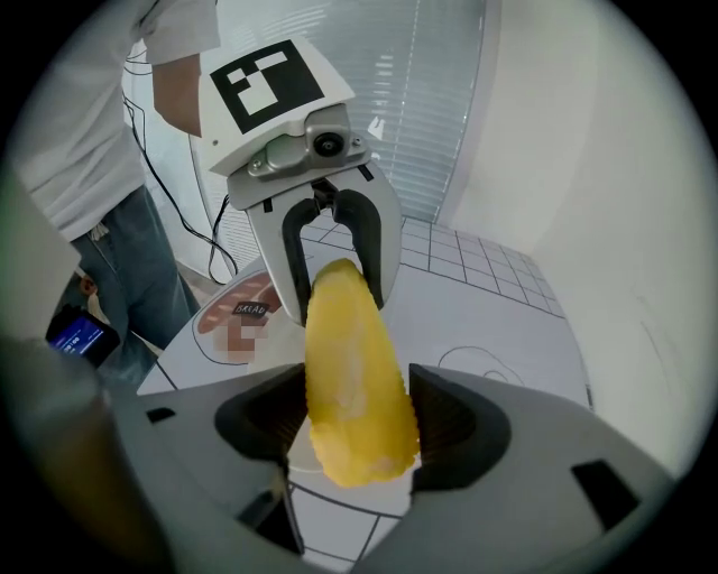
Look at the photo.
Depth-wise, which is further back, the spot at pixel (344, 209) or the spot at pixel (240, 355)? The spot at pixel (240, 355), it's more distant.
Compute the depth of the spot at pixel (329, 237) in camera coordinates. Use centimeters. Estimated at 31.8 centimeters.
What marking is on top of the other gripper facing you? It has a black square marker with a white blocky pattern inside.
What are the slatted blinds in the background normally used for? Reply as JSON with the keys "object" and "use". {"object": "blinds", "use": "blocking light and giving privacy"}
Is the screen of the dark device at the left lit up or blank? Lit up
Which of the two, the spot at pixel (395, 260) or the cob @ (353, 380), is further from the camera? The spot at pixel (395, 260) is the farther one.
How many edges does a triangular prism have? A triangular prism has nine edges.
